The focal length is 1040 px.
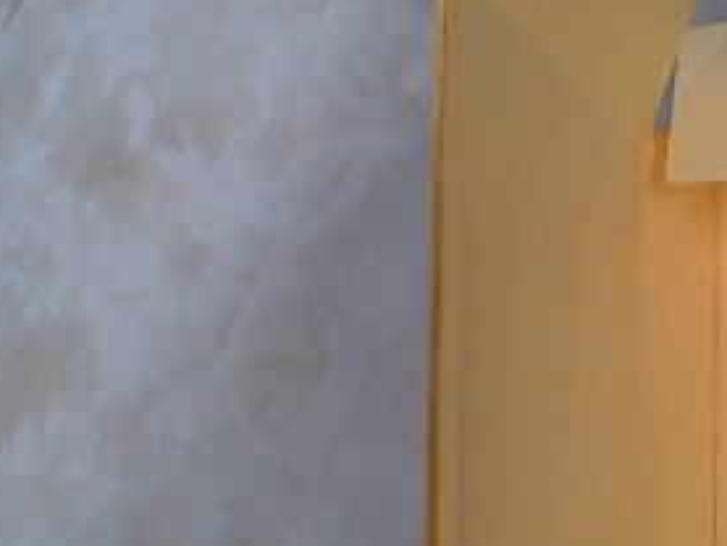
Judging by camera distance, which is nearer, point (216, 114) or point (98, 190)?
point (216, 114)

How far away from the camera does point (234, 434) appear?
0.343 metres

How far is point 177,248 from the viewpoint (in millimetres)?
375

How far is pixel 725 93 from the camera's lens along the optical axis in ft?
0.667

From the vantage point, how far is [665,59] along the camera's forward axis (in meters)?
0.197

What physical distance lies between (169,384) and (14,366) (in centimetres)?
8.8

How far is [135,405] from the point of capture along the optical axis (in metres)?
0.373

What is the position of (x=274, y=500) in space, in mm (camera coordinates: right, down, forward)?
(-28, 72, 328)

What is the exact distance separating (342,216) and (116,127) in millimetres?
122

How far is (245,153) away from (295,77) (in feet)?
0.104

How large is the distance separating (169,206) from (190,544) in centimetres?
12.0

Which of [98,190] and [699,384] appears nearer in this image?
[699,384]

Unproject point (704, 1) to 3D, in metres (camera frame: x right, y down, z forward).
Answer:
(0.092, -0.073, 0.273)

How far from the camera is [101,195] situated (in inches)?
15.93

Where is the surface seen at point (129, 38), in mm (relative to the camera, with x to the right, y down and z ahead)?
(-91, -92, 411)

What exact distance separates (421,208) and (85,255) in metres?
0.153

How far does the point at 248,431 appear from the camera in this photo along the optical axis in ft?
1.114

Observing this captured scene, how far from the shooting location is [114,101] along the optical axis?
0.409 meters

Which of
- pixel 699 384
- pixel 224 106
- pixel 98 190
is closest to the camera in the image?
pixel 699 384

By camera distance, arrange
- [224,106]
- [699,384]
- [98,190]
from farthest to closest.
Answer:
[98,190]
[224,106]
[699,384]

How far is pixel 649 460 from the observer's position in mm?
200
